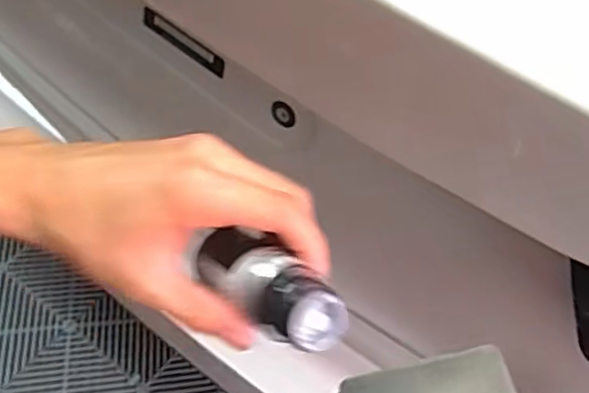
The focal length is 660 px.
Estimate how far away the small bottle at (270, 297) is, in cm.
29.4
